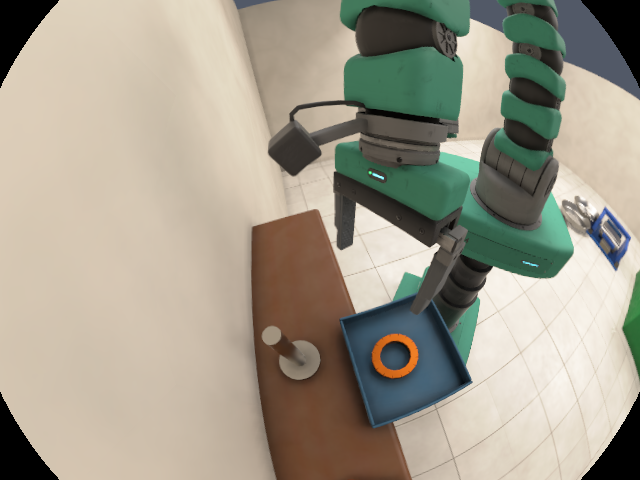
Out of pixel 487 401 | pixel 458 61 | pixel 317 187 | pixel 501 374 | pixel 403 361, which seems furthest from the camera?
pixel 317 187

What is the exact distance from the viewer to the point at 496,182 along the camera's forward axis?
0.278 meters

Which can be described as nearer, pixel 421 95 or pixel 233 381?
pixel 421 95

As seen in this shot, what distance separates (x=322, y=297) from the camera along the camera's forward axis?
1.129 feet

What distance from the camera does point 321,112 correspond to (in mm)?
2014

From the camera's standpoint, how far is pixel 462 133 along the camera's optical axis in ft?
7.996

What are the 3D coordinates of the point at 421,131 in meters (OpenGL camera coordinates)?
(0.061, 0.065, -0.107)

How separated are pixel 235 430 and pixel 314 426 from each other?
0.354 feet

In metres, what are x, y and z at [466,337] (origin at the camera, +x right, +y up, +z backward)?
(0.684, -0.455, -0.760)

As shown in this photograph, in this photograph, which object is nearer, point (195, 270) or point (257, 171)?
point (195, 270)

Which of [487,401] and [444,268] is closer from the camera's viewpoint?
[444,268]

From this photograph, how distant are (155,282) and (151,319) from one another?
32 millimetres

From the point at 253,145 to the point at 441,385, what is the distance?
0.952 m

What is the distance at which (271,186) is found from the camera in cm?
111.4

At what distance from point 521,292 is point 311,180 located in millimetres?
2095

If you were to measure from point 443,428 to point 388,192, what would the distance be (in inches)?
43.98

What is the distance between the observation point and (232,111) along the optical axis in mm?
530

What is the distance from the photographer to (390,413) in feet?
0.641

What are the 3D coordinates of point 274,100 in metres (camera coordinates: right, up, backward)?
(-0.463, 1.419, -1.819)

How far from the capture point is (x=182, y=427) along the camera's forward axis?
0.297ft

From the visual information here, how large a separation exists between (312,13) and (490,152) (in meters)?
2.248

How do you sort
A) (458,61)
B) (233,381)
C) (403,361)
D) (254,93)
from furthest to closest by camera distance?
(254,93) > (403,361) > (233,381) > (458,61)

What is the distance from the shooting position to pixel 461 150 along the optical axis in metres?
2.286
